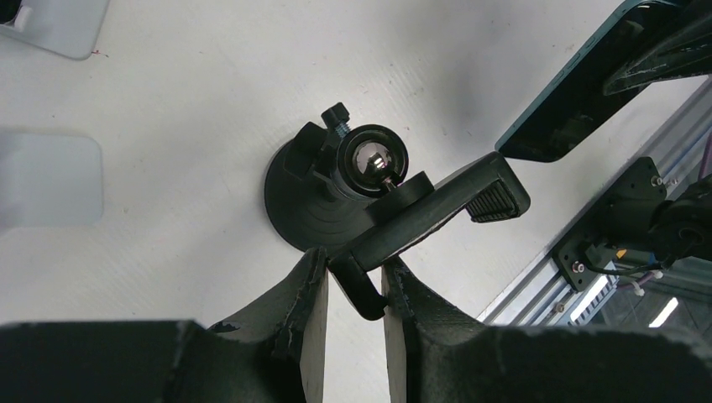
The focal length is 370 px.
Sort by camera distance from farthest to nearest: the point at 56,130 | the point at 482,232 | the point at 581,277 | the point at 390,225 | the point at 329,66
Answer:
the point at 581,277 > the point at 482,232 > the point at 329,66 > the point at 56,130 > the point at 390,225

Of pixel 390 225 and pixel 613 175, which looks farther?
pixel 613 175

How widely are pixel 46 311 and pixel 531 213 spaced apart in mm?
466

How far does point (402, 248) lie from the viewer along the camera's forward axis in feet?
0.415

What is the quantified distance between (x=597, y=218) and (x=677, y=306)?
23.5 centimetres

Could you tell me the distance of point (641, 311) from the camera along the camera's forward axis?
0.504 meters

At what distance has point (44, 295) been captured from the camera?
0.271 m

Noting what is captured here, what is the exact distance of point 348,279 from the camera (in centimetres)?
12.2

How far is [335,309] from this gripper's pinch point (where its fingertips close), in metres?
0.216

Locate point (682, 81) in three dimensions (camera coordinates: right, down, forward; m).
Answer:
(0.439, -0.170, 0.492)

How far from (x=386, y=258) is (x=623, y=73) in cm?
22.9

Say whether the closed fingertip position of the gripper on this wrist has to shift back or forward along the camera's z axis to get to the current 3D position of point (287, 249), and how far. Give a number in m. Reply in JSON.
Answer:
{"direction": "forward", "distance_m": 0.180}

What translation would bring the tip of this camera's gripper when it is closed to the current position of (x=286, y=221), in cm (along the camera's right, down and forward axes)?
(-6.3, -0.4, 16.8)

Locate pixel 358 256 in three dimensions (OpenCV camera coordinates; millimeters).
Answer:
(-1, 17, 123)

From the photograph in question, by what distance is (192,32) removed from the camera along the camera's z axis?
0.959 feet

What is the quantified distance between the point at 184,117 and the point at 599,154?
1.537ft

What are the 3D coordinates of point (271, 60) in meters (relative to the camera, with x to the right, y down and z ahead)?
(-0.077, -0.125, 0.314)

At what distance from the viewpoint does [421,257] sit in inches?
14.75

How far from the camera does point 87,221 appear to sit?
0.276m

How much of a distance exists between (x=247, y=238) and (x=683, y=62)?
33.9cm

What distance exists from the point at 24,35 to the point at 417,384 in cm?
34.5

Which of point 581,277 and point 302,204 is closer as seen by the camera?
point 302,204

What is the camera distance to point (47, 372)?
0.031 metres

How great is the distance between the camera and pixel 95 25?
267mm

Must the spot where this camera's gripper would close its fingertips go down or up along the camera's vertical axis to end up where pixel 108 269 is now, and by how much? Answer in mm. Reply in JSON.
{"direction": "down", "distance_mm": 32}

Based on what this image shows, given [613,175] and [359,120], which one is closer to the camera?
[359,120]

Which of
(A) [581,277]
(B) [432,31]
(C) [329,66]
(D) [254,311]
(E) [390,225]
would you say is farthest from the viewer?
(A) [581,277]
